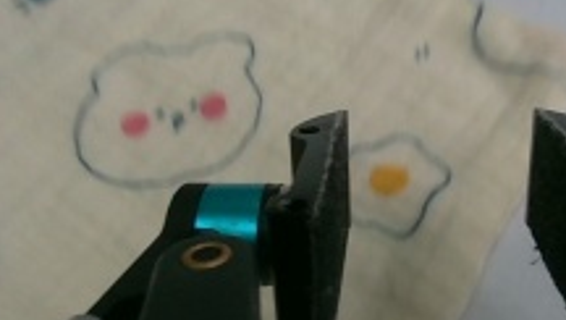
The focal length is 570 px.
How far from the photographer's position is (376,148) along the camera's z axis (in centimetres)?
15.3

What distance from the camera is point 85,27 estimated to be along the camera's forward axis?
7.58 inches

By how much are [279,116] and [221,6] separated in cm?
4.9

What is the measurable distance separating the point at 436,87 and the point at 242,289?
111 millimetres

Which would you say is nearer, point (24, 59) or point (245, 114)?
point (245, 114)

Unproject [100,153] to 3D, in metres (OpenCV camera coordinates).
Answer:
(-0.049, -0.002, 0.167)

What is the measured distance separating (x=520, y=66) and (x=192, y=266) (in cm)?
12.5

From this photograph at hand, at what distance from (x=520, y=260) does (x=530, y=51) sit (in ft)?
0.219

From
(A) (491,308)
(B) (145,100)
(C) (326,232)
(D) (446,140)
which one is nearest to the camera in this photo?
(C) (326,232)

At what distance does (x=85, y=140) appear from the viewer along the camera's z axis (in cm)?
17.0

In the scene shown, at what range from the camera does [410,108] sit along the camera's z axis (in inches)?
6.20

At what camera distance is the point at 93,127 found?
0.172 metres

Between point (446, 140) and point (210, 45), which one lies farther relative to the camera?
point (210, 45)

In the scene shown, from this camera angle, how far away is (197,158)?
161 mm

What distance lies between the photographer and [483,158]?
0.479 ft

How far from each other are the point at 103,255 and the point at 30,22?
90mm

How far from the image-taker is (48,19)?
0.197m

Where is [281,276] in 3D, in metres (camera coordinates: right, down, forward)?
(0.000, 0.016, 0.079)

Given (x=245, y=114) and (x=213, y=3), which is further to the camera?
(x=213, y=3)

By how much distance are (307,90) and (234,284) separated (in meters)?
0.105

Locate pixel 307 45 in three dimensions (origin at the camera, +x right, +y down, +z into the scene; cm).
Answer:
(0.8, -3.5, 17.5)

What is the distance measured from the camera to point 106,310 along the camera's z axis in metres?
0.074

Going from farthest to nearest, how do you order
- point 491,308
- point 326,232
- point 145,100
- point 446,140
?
point 145,100, point 446,140, point 491,308, point 326,232
